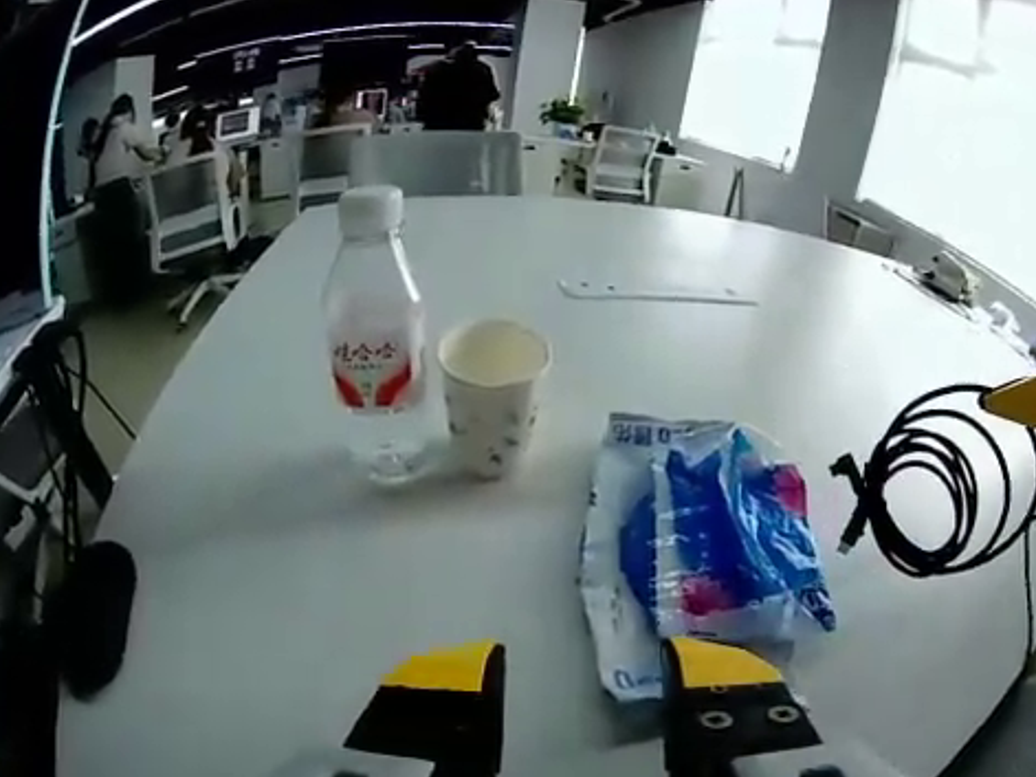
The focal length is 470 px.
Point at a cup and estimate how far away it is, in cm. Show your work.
Location: (493, 362)
Endpoints: (490, 319), (510, 472)
Span in the image = √((510 - 490)² + (472 - 319)²) = 154 px
Physical span ≈ 9.8 cm
Depth = focal length · physical span / span in the image = 470 · 9.8 / 154 = 29.9 cm
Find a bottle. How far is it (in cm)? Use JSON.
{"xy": [372, 291], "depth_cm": 20.1}
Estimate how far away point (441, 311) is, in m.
0.464
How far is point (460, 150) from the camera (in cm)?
93.4
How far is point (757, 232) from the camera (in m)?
1.080
